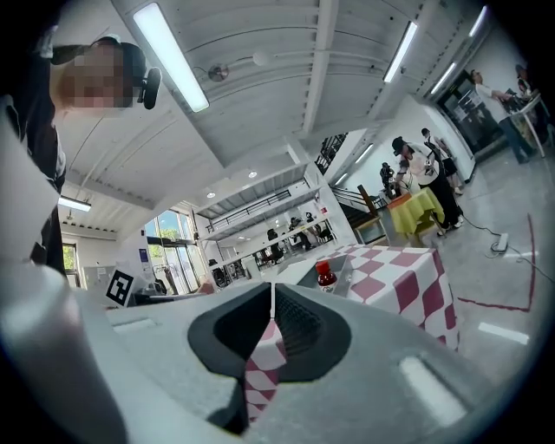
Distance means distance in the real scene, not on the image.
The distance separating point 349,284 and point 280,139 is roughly 2.87 m.
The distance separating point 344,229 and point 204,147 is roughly 2.60 m.
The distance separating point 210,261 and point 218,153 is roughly 4.18 m.
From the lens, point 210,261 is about 4.78 m away.
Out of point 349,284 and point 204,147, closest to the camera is point 349,284.
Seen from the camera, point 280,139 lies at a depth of 2.50 m.
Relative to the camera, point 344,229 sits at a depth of 1.98 m.
